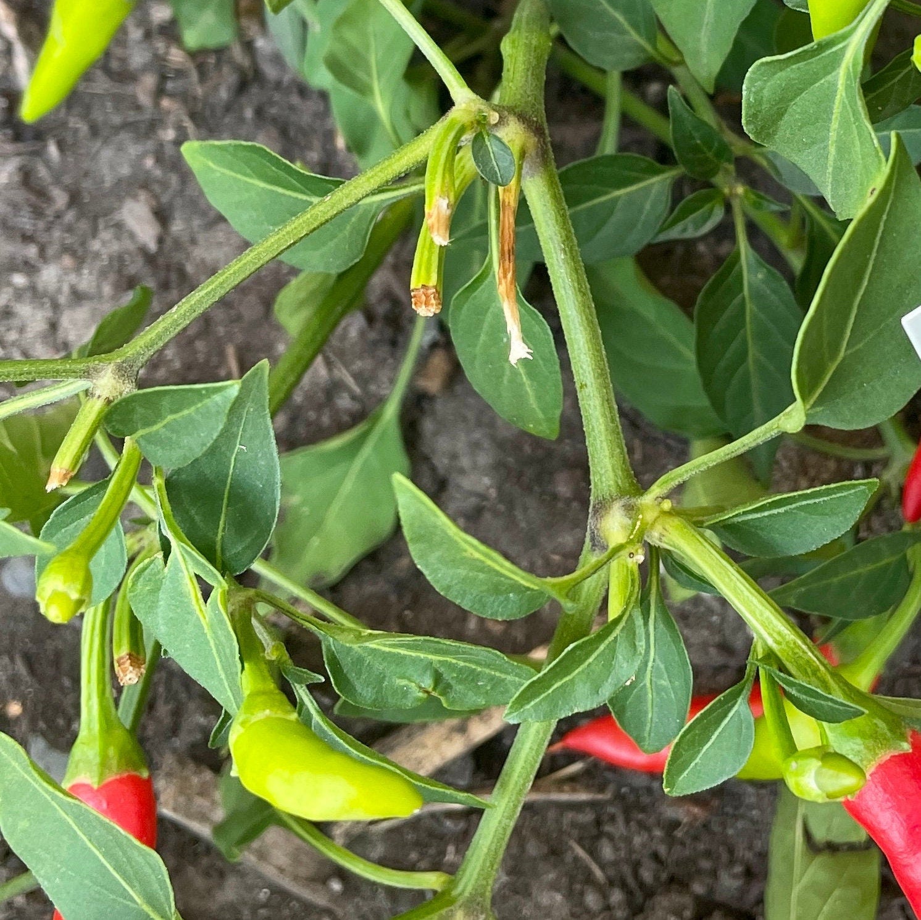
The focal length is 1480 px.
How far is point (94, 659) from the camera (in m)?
0.242
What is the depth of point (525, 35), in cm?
25.9
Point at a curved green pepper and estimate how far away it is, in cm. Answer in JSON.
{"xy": [310, 768], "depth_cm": 19.8}
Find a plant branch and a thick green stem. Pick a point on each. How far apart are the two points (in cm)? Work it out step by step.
Plant branch: pixel (362, 863), depth ≈ 26.6 cm
Thick green stem: pixel (335, 306), depth ≈ 29.0 cm
Offset across the image ≈ 10.3 cm
Depth offset = 29.0 − 26.6 = 2.4 cm
Straight-line distance = √(offset across the image² + depth offset²) = √(10.3² + 2.4²) = 10.6 cm
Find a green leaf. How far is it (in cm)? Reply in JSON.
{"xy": [746, 345], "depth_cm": 28.4}
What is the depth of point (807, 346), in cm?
19.4
